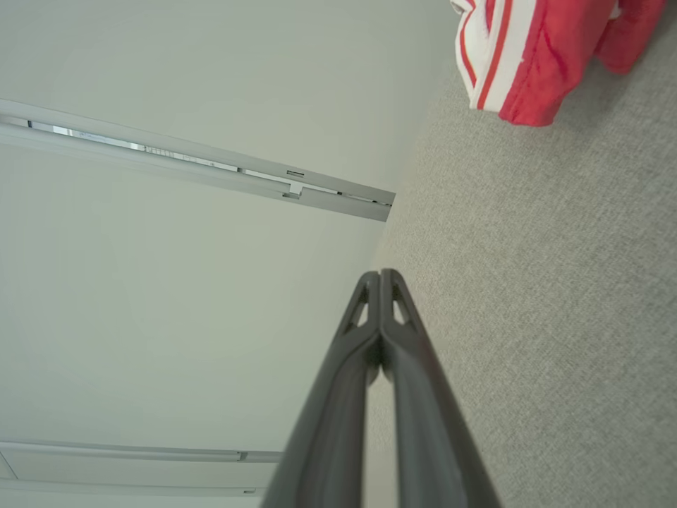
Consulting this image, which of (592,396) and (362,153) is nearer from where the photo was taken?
(592,396)

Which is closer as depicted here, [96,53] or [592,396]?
[592,396]

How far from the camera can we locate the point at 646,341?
0.118 m

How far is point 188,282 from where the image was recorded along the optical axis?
2.787 feet

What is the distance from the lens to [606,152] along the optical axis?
0.144m

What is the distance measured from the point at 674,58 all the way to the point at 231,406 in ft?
4.011

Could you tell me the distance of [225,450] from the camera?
4.035 feet

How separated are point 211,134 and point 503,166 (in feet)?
1.986

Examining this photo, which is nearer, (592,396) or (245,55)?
(592,396)

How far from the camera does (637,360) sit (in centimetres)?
12.0

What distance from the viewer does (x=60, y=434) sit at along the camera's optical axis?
110.2 centimetres

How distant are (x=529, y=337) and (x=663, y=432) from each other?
2.60 inches

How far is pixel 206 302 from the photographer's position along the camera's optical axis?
88.5 cm

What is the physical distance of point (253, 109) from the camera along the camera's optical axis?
2.168 feet

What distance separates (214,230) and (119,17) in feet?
1.318

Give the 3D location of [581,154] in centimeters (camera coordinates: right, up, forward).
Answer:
(11.7, 4.8, 15.6)

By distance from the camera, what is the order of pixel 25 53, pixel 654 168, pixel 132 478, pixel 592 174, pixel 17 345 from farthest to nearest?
pixel 132 478 → pixel 17 345 → pixel 25 53 → pixel 592 174 → pixel 654 168

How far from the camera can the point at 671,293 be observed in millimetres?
112

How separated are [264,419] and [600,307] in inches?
47.26

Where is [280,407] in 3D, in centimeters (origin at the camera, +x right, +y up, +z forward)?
(-18.5, -49.4, 113.6)

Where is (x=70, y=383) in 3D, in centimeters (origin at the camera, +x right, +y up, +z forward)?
(-73.5, -35.6, 99.1)

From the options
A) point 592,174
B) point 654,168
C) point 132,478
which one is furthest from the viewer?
point 132,478

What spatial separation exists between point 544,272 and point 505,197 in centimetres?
5.8
